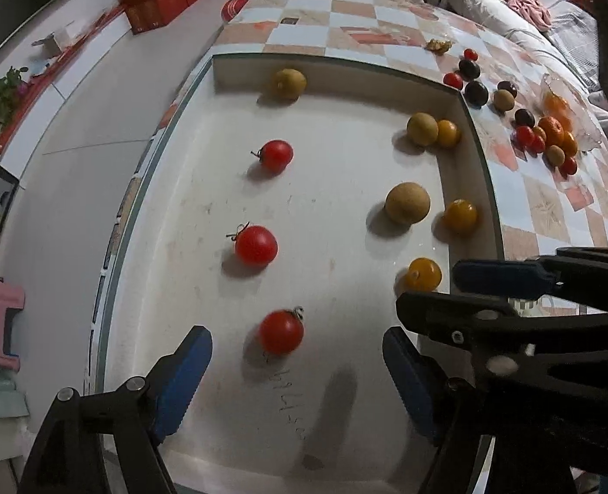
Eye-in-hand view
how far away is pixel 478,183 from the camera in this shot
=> 5.8 in
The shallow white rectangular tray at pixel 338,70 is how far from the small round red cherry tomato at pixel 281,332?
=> 7.6 in
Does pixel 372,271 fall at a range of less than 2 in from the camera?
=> no
